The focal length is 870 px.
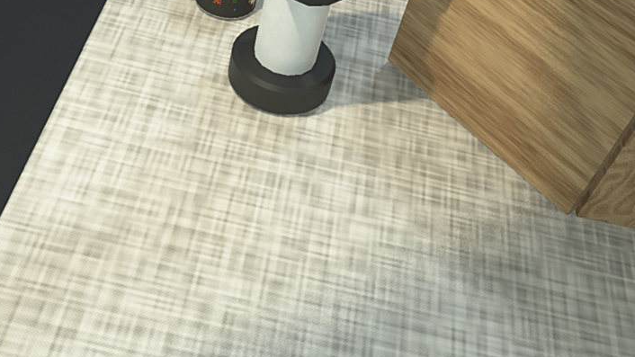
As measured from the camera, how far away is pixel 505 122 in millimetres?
831

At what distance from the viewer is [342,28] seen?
3.091 feet

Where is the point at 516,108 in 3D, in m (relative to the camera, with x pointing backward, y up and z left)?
(-0.813, 0.065, -0.185)

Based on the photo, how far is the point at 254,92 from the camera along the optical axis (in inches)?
32.06

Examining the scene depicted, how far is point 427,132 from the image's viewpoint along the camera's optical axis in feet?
2.819

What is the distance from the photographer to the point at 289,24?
2.545 feet

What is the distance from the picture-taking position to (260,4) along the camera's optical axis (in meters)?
0.941

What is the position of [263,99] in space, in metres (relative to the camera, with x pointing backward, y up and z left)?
(-0.816, 0.074, 0.050)

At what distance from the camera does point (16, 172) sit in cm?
179.3

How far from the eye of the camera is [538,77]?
2.562 feet

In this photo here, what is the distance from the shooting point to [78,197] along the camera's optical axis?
715 millimetres

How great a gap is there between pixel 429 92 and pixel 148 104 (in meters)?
0.284

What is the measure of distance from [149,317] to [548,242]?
0.366m

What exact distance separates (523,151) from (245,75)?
27.2cm

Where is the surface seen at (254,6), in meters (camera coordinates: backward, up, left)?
(-0.919, 0.182, 0.067)
